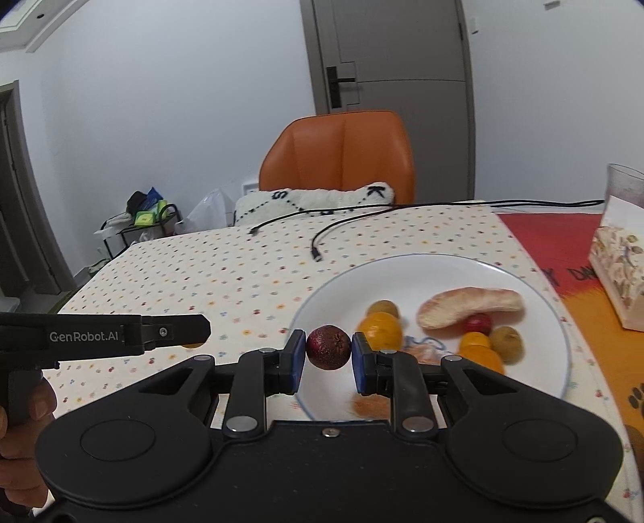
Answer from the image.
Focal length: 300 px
Estimate how far from the lens the spot at [404, 56] is. Tell me briefly.
=> The depth at the spot at [404, 56] is 129.7 centimeters.
What is the distance between the camera and the spot at [453, 229]? Answer in a sentence.
=> Looking through the camera, the spot at [453, 229] is about 41.2 centimeters away.
i need the depth for the spot at [280, 191]
Answer in a sentence.
=> The picture puts the spot at [280, 191] at a depth of 83.8 centimeters.
Check whether the distance from the camera to the spot at [389, 24] exceeds 300 centimeters. Answer yes or no.
=> No
Which of these is closer to the viewer: the spot at [347, 290] or the spot at [147, 394]? Answer in a sentence.
=> Between the spot at [347, 290] and the spot at [147, 394], the one more in the foreground is the spot at [147, 394].
